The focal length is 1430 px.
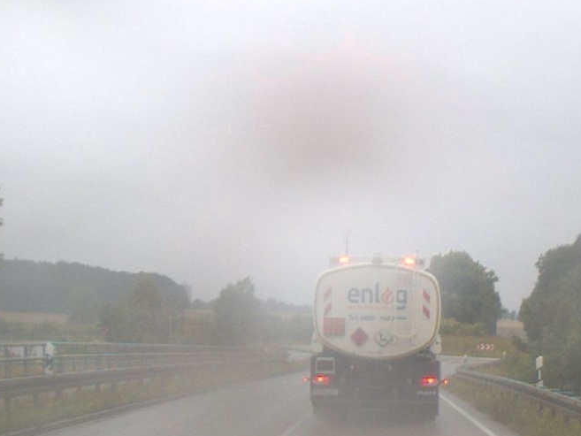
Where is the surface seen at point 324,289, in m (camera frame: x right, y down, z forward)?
(0.62, 1.25, 26.30)

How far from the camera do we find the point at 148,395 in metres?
34.2

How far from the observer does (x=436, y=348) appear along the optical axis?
26.2m

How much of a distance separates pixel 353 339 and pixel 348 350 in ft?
0.79

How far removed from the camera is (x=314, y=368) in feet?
86.1

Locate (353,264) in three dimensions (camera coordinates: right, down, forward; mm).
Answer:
(1159, 827, 26362)

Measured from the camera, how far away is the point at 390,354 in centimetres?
2612

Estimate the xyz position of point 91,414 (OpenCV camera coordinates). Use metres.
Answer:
(-3.80, 3.60, 27.66)

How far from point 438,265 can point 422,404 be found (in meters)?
2.47

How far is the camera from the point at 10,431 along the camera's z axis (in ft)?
72.2

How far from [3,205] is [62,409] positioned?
14.5 meters

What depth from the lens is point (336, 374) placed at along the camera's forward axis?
26.2 m

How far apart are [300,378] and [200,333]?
1989 mm

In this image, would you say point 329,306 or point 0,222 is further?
point 0,222

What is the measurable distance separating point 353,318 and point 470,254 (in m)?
2.46

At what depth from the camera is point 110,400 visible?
100 feet

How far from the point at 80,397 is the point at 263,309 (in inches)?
188

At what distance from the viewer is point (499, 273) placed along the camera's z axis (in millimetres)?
26312

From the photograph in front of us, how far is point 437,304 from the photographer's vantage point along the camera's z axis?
85.9ft
